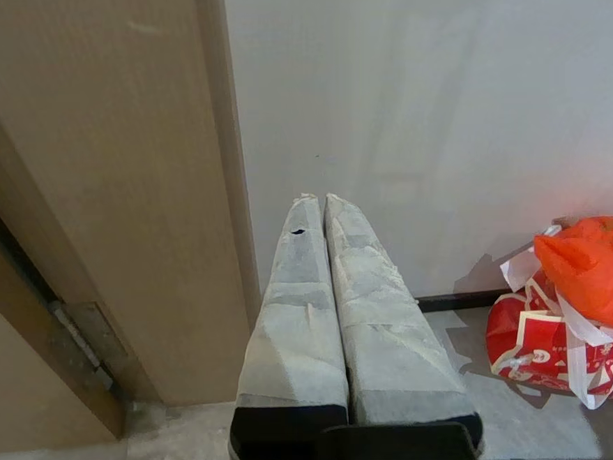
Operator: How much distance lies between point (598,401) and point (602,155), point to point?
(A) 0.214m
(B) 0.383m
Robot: B
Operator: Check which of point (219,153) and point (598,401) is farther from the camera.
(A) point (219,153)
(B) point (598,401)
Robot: B
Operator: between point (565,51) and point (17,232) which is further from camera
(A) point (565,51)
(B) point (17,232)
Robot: A
